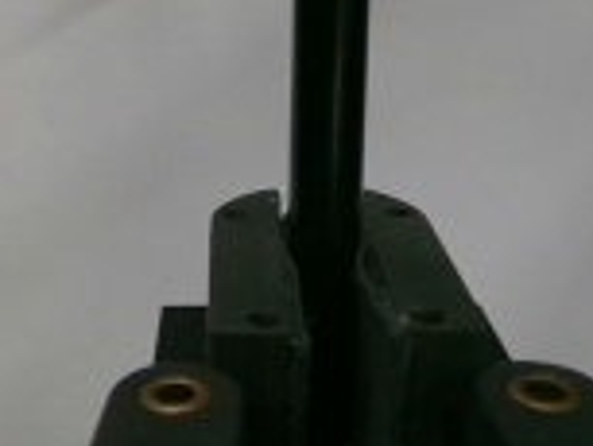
In terms of distance to the camera, which is greater: pixel (280, 126) or pixel (478, 347)?
Answer:
pixel (280, 126)
For this image, determine the depth of pixel (420, 32). (Unit: cm) Number only.
Answer:
26.4
Estimate depth: pixel (199, 79). (Unit: cm) Number only.
Answer:
25.5
